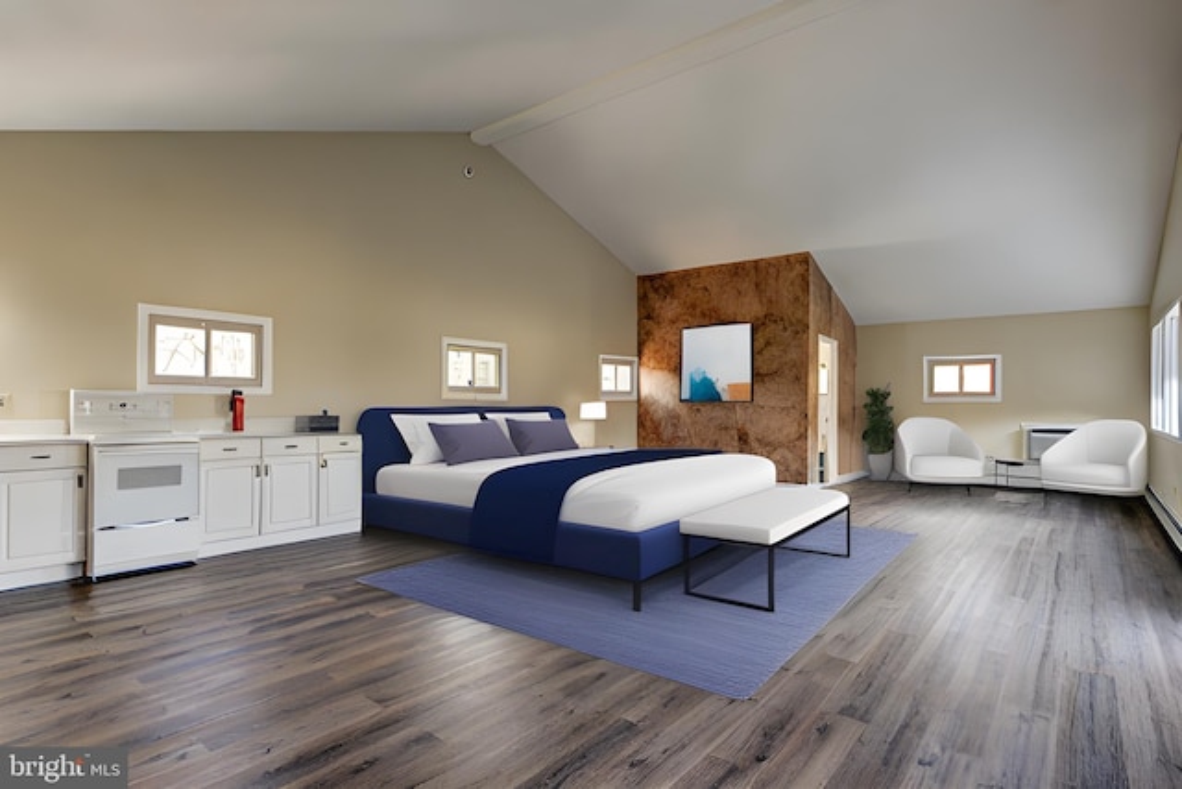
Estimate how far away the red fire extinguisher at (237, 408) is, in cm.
463.7
